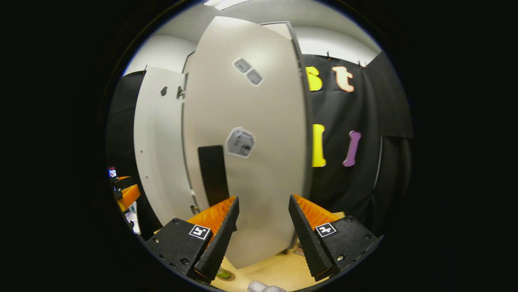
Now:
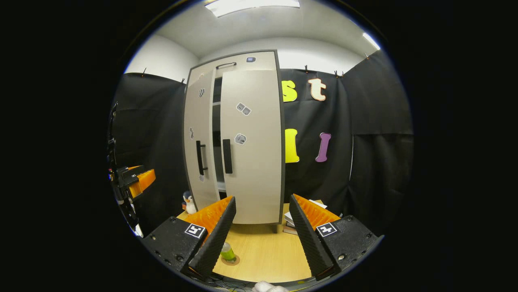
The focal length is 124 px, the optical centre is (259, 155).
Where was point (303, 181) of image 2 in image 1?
[326, 189]
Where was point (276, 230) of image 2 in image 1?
[286, 252]
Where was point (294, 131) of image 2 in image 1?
[321, 128]
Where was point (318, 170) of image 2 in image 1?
[344, 177]
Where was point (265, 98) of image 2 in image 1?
[281, 74]
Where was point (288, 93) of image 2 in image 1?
[312, 81]
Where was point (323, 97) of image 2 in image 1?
[351, 88]
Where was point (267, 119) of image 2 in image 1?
[287, 107]
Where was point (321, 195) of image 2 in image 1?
[343, 205]
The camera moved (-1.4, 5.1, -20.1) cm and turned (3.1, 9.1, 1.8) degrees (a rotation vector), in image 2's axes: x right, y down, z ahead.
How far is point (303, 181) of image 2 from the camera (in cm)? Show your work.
Same point in image 1: (326, 189)
Lens distortion: too large to triangulate
Depth by eye ≈ 106.2 cm
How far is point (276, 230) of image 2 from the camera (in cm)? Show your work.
Same point in image 1: (286, 252)
Lens distortion: too large to triangulate
Depth by eye ≈ 58.2 cm
